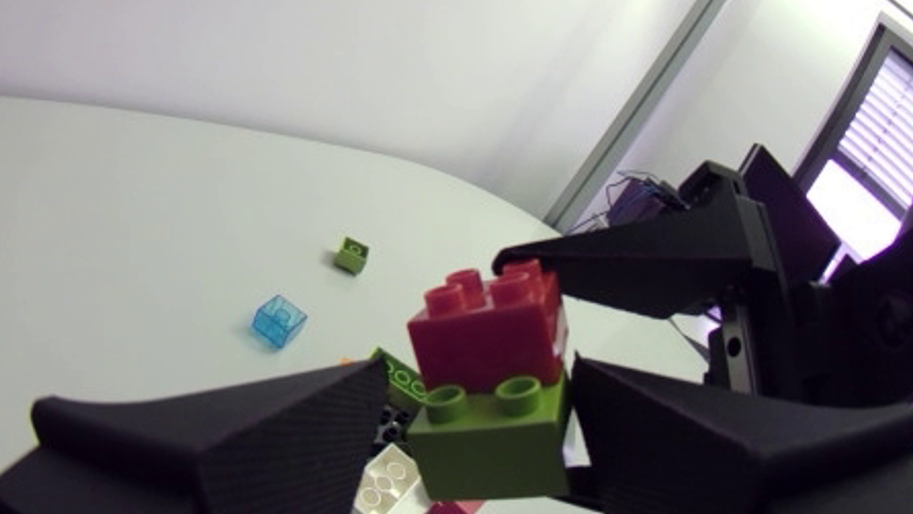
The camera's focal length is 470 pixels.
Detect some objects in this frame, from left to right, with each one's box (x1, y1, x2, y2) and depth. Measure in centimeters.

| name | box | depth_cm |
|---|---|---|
| translucent blue toy brick | [252, 295, 307, 348] | 33.6 |
| black toy brick | [371, 401, 416, 457] | 31.7 |

